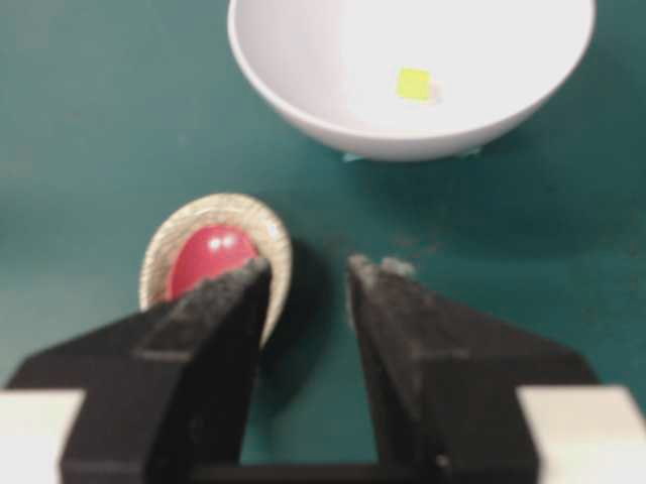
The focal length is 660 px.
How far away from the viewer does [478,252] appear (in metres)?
0.294

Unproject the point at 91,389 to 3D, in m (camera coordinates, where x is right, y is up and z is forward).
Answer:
(-0.029, -0.017, 0.082)

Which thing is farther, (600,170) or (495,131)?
(600,170)

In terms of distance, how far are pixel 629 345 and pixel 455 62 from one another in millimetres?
164

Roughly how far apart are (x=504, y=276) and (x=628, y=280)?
2.04 inches

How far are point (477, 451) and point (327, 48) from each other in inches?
11.41

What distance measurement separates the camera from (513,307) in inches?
11.01

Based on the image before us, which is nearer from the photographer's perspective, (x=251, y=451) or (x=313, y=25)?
(x=251, y=451)

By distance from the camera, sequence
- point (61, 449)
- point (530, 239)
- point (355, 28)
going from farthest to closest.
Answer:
point (355, 28) → point (530, 239) → point (61, 449)

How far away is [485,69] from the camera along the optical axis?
1.074 ft

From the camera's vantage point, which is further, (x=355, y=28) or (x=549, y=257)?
(x=355, y=28)

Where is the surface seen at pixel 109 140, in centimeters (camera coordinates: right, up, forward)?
(-11.1, 5.9, 34.7)

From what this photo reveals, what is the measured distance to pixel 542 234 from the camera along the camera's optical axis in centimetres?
29.6

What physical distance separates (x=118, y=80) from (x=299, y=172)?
0.416 ft

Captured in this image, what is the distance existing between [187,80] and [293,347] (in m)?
0.172

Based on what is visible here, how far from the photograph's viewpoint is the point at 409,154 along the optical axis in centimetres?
26.4

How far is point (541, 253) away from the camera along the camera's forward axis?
29.1cm

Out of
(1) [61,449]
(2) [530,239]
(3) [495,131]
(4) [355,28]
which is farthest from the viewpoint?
(4) [355,28]

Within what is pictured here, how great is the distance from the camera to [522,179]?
0.312 m

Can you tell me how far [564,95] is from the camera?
1.105 feet

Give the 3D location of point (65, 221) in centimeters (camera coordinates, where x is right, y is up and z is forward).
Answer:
(-12.5, 1.5, 32.3)

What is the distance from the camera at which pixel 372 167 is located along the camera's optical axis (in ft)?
1.059

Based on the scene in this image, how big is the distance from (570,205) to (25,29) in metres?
0.332
